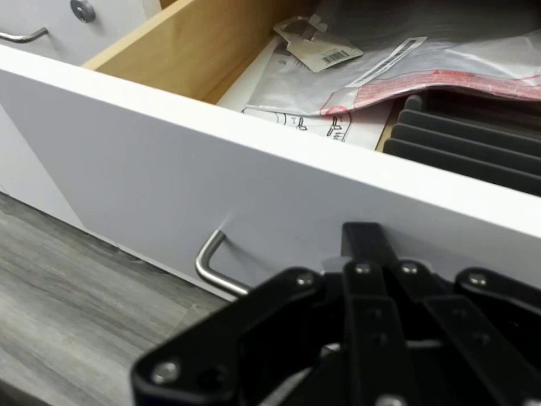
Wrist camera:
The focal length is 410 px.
Prompt: Which is closer to the camera if you compare the surface at [13, 367] and the surface at [40, 216]?
Response: surface at [13, 367]

Prompt: Say how far the surface at [266, 87] is from the surface at [142, 308]. I need it in inches. A rough figure will do.
Response: 34

Prompt: Is the surface at [63, 261] or the surface at [106, 336] the nearer one?
Response: surface at [106, 336]

Prompt: Okay, the surface at [142, 308] versus the surface at [266, 87]: which one's closer to the camera?
Response: surface at [266, 87]

Prompt: what is distance of the surface at [103, 184] to the camera
I need it in inches. A rough figure will do.
Response: 10

Prompt: Measure the surface at [103, 184] to the surface at [106, 336], straight line. I need it in inches. A rough figure will do.
Response: 37

